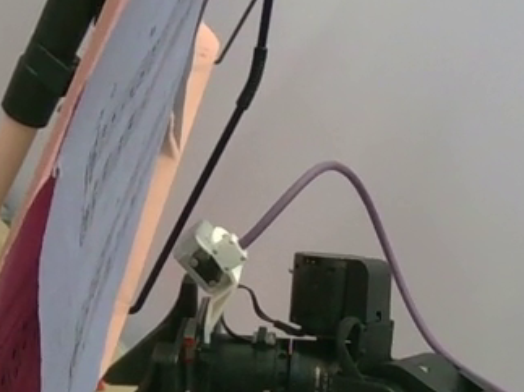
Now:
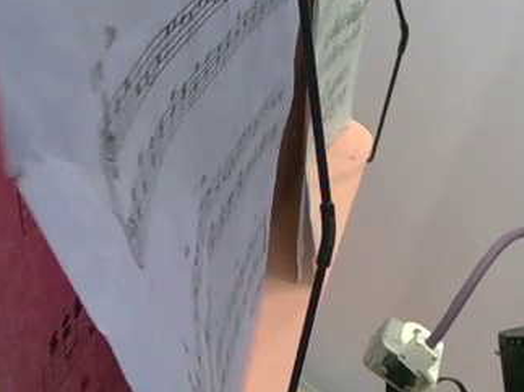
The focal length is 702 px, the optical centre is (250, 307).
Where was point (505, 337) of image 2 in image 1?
[302, 256]
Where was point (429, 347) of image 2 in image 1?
[240, 248]
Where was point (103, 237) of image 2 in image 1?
moved
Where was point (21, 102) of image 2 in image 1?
moved
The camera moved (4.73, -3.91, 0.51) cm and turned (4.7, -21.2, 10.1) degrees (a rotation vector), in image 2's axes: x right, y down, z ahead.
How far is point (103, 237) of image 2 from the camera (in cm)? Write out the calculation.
In image 1: it moved, so can't triangulate
Estimated depth ≈ 8.2 cm
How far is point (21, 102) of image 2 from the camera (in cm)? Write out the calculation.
In image 1: it moved, so can't triangulate
Estimated depth ≈ 7.0 cm
